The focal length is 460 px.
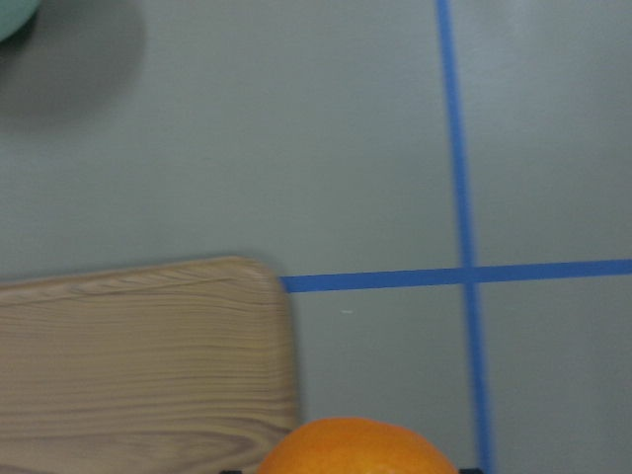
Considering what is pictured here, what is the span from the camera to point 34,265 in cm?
27.2

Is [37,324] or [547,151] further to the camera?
[547,151]

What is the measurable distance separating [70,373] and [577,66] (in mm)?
394

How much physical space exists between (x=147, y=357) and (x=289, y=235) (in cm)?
11.0

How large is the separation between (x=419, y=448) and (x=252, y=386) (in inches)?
4.84

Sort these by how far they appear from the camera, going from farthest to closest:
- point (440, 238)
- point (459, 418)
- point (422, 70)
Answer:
point (422, 70) > point (440, 238) > point (459, 418)

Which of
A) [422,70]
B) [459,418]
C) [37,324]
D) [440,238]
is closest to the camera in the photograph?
[37,324]

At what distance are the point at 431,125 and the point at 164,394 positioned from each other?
9.45 inches

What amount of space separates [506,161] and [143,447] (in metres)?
0.287

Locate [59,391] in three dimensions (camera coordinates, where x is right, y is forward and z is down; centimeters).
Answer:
(-14.0, 25.0, 8.3)

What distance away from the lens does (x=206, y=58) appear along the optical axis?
1.032 feet

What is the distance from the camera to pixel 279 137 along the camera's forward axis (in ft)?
1.005

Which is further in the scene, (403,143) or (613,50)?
(613,50)

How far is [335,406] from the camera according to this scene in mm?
272

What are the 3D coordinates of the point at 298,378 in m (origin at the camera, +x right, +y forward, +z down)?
(-0.011, 0.273, 0.082)

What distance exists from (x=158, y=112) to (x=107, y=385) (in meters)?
0.172

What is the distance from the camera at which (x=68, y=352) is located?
0.254 m

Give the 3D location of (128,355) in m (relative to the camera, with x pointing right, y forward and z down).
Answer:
(-0.105, 0.257, 0.065)

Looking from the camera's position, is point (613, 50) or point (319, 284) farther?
point (613, 50)

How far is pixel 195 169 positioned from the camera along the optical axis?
29.6 cm

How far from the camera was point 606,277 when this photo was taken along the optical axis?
30.3 centimetres

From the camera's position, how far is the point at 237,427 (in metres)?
0.257

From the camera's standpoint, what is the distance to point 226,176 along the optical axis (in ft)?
0.974
